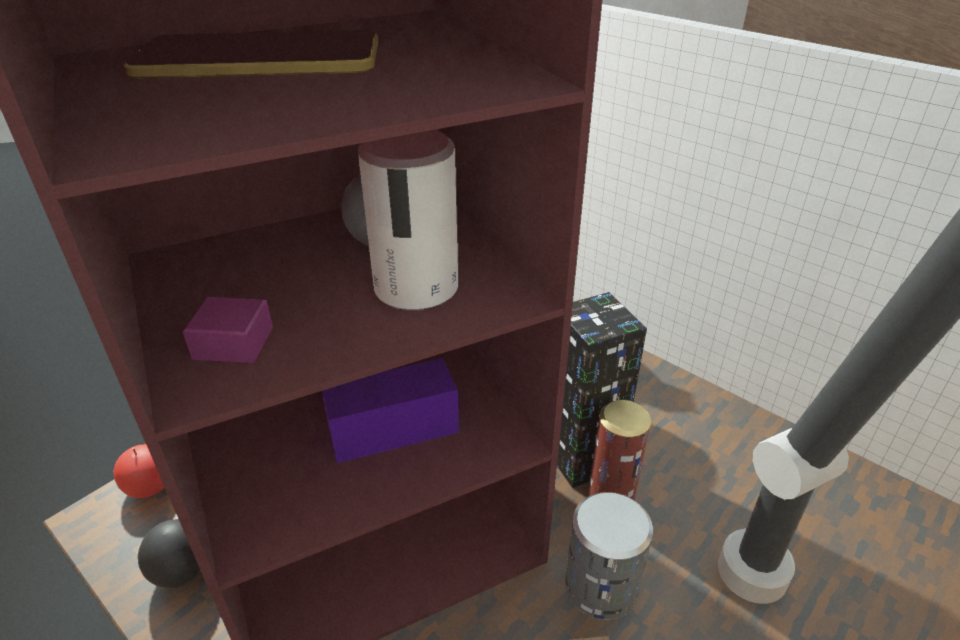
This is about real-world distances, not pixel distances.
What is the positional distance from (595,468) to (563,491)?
68 mm

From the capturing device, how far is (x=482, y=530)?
74.8 centimetres

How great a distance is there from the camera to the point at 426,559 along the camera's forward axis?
0.72 meters

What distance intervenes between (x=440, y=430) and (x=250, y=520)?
17.9 cm

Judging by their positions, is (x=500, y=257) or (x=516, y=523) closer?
(x=500, y=257)

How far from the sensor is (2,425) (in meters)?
1.99

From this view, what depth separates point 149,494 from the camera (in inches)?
30.53

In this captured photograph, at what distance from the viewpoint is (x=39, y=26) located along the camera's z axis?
44.6 centimetres

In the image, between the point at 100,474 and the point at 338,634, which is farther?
the point at 100,474

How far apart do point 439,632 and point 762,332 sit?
20.71 inches

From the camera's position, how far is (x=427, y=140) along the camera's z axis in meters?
0.47

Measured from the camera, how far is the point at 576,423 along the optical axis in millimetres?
745

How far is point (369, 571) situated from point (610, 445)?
11.14 inches

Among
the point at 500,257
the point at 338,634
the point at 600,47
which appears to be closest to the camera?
the point at 500,257

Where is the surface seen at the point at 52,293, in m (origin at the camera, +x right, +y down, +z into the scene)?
(-1.588, -0.098, 2.528)

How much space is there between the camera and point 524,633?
662 millimetres

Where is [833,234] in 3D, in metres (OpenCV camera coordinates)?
(0.385, -0.093, 0.741)
